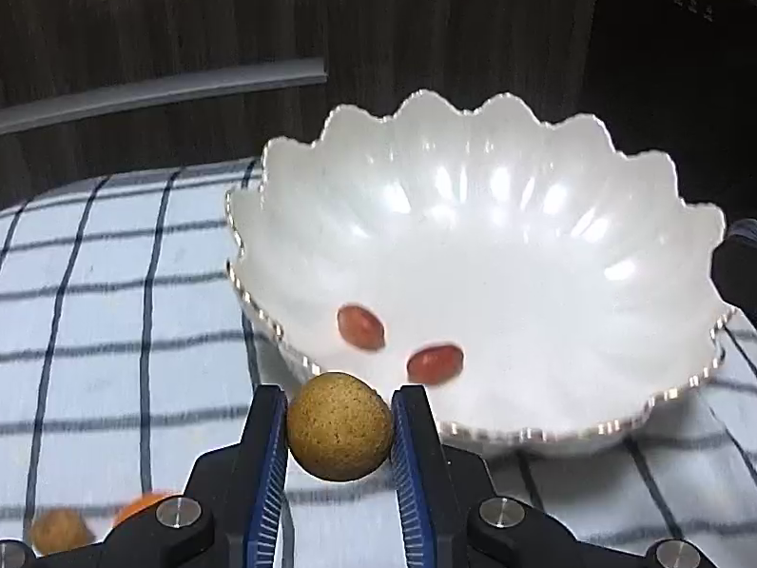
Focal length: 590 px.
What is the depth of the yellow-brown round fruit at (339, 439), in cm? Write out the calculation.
Real size ≈ 2.2 cm
Opposite edges: (339, 372), (339, 480)
Apparent size = 480 - 372 = 108 px
Distance = focal length · real size / apparent size = 590 · 2.2 / 108 = 12.0 cm
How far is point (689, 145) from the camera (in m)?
0.630
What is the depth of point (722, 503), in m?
0.222
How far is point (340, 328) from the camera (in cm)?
31.2
